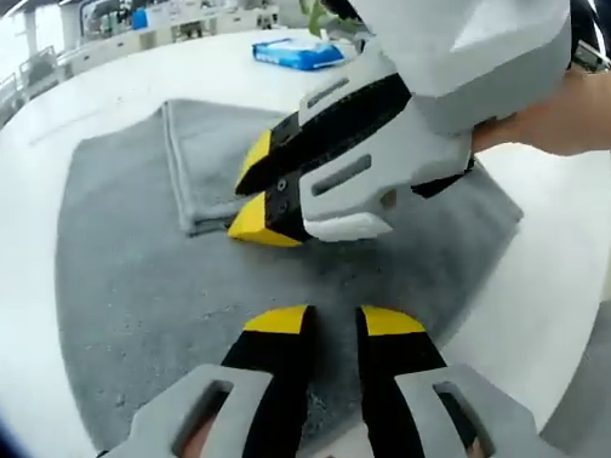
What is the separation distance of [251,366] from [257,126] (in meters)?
0.21

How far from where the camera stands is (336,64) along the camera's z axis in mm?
436

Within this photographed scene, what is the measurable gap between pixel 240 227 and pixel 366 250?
0.236 feet

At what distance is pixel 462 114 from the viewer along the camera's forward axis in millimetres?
51

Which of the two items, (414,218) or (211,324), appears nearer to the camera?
(211,324)

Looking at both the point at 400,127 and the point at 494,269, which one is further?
the point at 494,269

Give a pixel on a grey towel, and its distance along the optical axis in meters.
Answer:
(149, 281), 0.124 meters

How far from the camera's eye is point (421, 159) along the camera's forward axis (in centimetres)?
7.1

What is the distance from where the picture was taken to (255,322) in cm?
9.9

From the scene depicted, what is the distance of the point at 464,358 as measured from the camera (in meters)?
0.11

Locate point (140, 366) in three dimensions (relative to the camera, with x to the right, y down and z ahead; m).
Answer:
(-0.083, 0.071, 0.095)

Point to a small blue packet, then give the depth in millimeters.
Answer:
(298, 52), 385 millimeters

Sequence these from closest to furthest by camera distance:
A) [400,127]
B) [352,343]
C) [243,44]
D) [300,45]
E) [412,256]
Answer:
[400,127]
[352,343]
[412,256]
[300,45]
[243,44]

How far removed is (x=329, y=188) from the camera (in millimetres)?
102

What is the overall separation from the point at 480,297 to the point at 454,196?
0.08 metres

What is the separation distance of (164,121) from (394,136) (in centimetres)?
24.3

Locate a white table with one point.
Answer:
(28, 221)

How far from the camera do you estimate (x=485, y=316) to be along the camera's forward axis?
0.12m

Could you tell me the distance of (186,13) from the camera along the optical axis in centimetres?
194.8

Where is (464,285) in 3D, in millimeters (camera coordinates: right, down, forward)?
(97, 38, 135)
